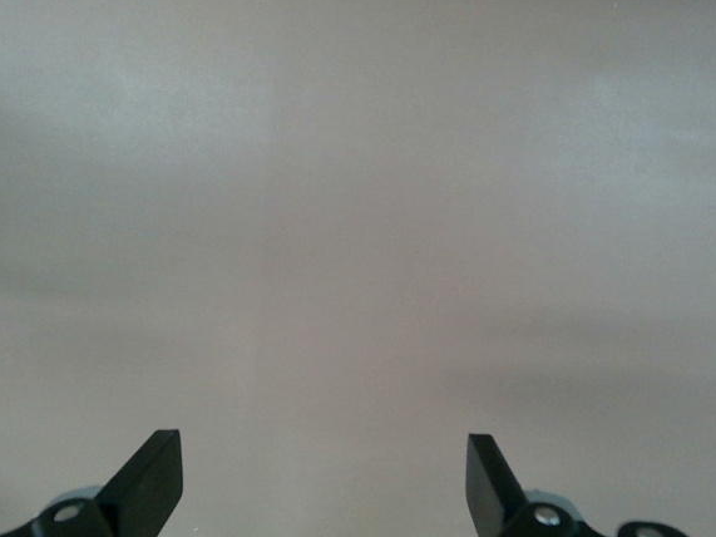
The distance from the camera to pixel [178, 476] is 15 centimeters.
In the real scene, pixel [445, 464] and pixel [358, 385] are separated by 15 centimeters, point to point.
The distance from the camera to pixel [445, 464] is 62 centimeters.
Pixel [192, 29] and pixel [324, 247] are 29 centimeters apart.
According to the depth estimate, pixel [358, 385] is 60 centimeters from the camera.
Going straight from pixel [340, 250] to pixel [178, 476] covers 43 centimeters.
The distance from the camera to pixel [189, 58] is 55 centimeters.
